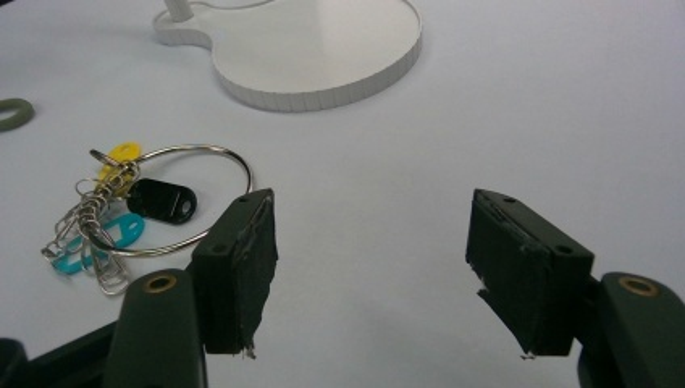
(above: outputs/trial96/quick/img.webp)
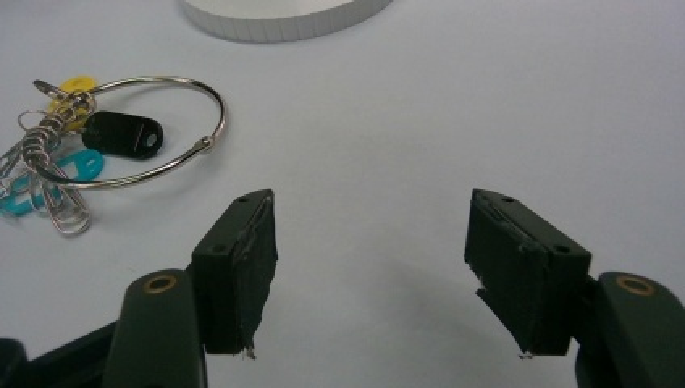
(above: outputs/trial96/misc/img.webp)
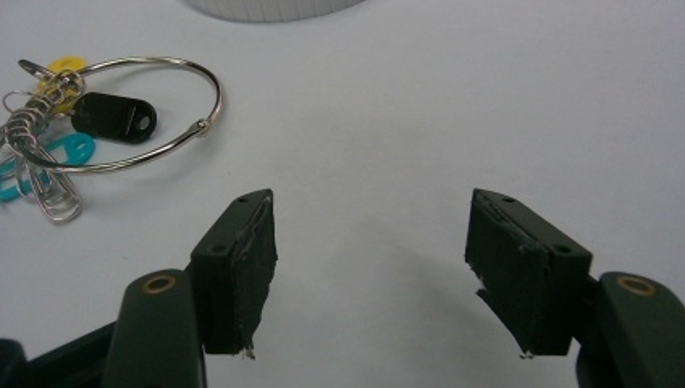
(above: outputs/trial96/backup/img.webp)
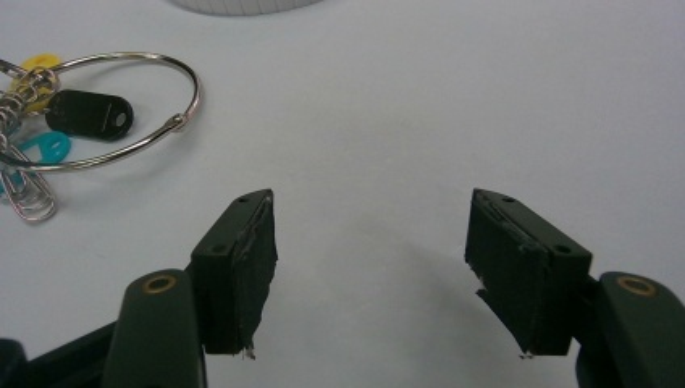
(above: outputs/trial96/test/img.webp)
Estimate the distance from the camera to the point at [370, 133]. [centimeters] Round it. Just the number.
15
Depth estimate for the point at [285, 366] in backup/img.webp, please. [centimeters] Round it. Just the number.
11
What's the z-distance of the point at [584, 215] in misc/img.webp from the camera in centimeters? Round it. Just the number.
14
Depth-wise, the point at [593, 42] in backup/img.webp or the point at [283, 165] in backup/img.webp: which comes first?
point at [283, 165] in backup/img.webp
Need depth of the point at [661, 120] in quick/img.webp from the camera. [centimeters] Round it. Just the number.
20
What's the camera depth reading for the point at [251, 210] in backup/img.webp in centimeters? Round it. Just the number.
8
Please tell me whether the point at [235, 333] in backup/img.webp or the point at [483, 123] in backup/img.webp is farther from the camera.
point at [483, 123] in backup/img.webp
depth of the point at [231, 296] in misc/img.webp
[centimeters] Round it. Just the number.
7
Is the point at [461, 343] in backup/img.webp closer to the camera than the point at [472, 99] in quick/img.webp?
Yes
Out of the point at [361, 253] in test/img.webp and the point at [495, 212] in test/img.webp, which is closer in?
point at [495, 212] in test/img.webp
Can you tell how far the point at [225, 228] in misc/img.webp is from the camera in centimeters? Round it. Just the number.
8
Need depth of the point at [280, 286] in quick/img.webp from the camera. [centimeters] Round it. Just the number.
16
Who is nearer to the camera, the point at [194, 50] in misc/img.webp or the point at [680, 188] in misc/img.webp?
point at [680, 188] in misc/img.webp
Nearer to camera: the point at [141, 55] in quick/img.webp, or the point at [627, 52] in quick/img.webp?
point at [627, 52] in quick/img.webp
